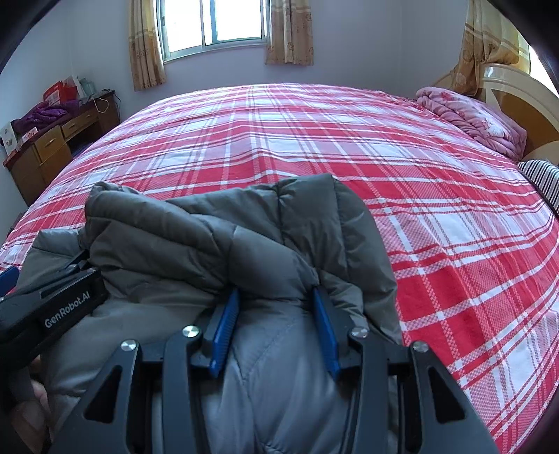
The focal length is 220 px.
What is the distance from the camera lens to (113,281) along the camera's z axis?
100 millimetres

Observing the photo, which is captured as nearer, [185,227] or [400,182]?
[185,227]

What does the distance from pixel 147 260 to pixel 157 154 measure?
0.28 meters

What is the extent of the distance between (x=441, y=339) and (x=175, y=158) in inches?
14.31

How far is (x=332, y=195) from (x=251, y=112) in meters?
0.40

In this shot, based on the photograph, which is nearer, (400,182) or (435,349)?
(435,349)

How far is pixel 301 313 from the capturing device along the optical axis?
0.332 ft

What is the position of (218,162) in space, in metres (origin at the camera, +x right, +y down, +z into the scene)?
(-0.069, -0.095, 0.251)

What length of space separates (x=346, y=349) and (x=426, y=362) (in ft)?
0.10

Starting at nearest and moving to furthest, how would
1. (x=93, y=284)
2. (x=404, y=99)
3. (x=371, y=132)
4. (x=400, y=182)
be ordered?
(x=93, y=284), (x=400, y=182), (x=371, y=132), (x=404, y=99)

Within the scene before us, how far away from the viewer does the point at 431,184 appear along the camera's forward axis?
217 millimetres

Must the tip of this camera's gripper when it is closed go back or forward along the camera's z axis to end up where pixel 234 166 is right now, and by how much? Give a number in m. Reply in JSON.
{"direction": "forward", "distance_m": 0.113}

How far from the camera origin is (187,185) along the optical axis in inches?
8.64

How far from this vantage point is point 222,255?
10.4 centimetres

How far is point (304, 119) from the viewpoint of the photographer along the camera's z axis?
1.234 ft

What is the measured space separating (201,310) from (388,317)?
0.10m

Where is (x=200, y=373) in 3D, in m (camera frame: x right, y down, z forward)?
(-0.026, 0.048, 0.061)

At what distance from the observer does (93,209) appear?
96mm

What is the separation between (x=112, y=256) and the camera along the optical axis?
0.10 metres

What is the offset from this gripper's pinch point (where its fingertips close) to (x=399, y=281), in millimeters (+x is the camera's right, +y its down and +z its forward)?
(90, -5, 5)

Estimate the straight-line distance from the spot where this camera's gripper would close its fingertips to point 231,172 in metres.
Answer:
0.16

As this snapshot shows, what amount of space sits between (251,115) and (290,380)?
46.6 centimetres

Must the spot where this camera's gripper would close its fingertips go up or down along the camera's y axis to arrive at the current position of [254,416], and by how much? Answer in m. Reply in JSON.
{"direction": "down", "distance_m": 0.033}

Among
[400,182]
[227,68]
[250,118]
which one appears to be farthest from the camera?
[227,68]

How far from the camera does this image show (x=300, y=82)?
1.51m

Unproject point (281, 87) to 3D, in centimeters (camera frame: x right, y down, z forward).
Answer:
(3.5, -66.1, 77.1)

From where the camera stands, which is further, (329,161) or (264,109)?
(264,109)
